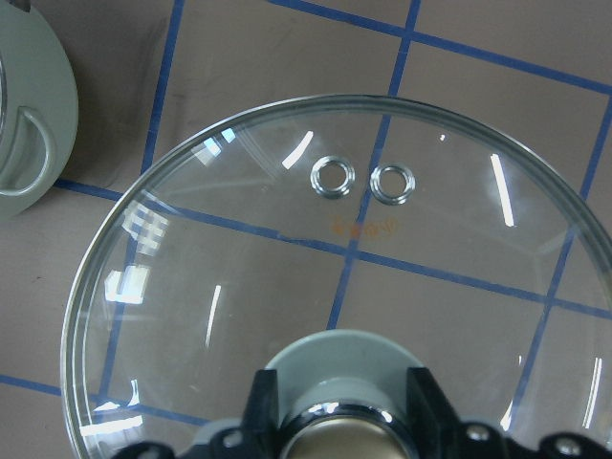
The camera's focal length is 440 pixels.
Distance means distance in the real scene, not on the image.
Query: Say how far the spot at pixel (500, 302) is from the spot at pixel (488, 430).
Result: Roughly 0.372 m
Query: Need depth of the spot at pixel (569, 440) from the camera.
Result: Roughly 0.103 m
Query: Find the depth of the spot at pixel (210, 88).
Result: Roughly 0.463 m
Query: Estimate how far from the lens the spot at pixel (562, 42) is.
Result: Roughly 0.463 m
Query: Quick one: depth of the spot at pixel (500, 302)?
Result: Roughly 0.451 m
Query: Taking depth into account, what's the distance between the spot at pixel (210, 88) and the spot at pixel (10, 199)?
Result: Roughly 0.213 m
